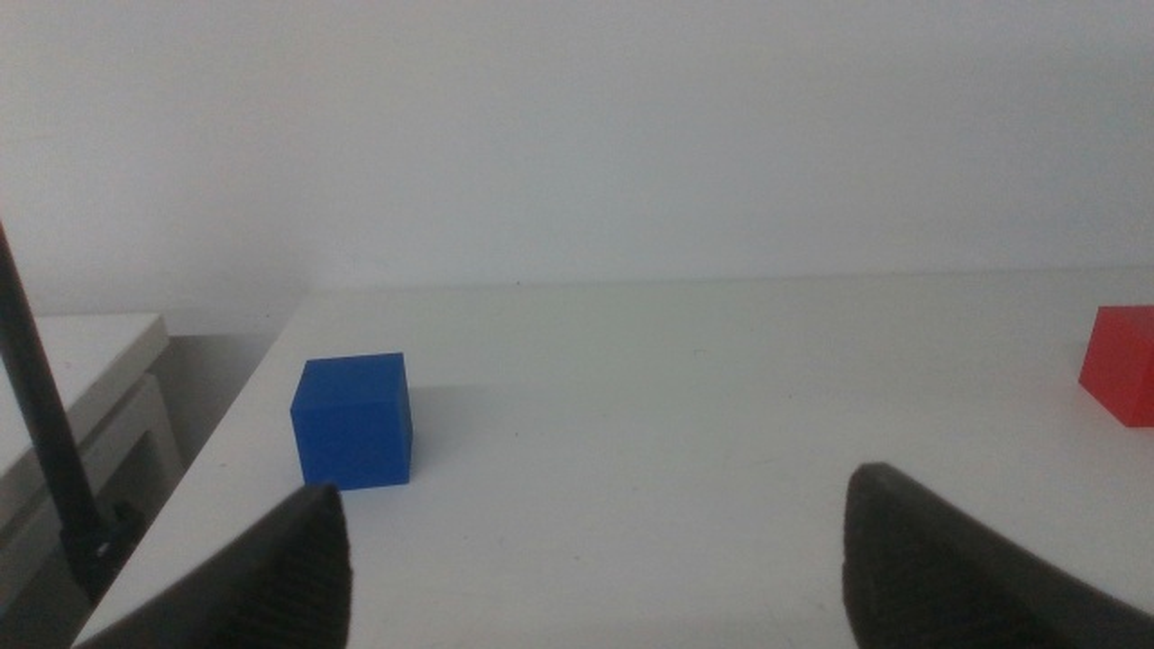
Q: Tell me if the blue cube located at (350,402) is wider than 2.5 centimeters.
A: Yes.
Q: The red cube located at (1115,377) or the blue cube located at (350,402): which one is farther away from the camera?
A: Of the red cube located at (1115,377) and the blue cube located at (350,402), the one with the larger depth is the red cube.
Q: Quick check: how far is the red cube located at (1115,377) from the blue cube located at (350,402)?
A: From the red cube located at (1115,377) to the blue cube located at (350,402) it is 41.5 centimeters.
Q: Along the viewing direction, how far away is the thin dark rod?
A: The image puts the thin dark rod at a depth of 40.3 centimeters.
